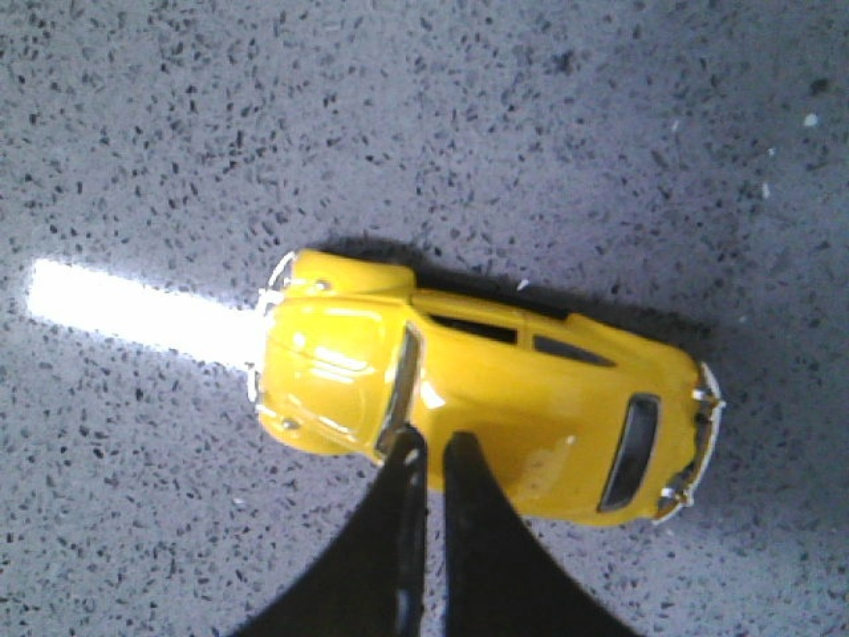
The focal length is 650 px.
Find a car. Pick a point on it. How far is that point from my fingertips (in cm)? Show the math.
Where the fingertips would meet: pixel (433, 481), depth ≈ 11.7 cm
Car: pixel (593, 417), depth ≈ 13.7 cm
Forward = object depth - fingertip depth = 13.7 - 11.7 = 2.0 cm
Right of the fingertips ≈ 3.4 cm
Down from the fingertips ≈ -0.8 cm
Straight-line distance = √(forward² + right² + down²) = √(2.0² + 3.4² + (-0.8)²) = 4.0 cm
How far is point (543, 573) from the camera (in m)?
0.074
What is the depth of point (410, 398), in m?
0.139
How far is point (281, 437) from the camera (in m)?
0.157
